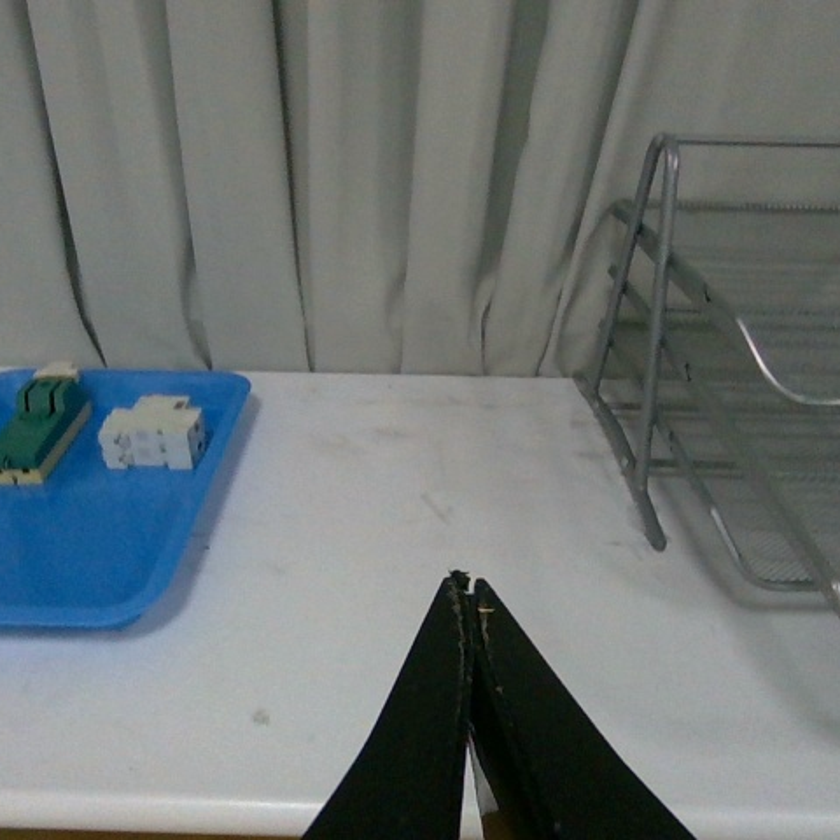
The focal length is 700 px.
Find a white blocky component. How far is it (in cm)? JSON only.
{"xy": [156, 433], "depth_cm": 55.8}
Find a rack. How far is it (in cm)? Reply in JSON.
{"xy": [735, 331], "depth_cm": 40.0}
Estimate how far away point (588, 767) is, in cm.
6.5
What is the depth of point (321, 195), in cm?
61.0
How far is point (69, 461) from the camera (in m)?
0.589
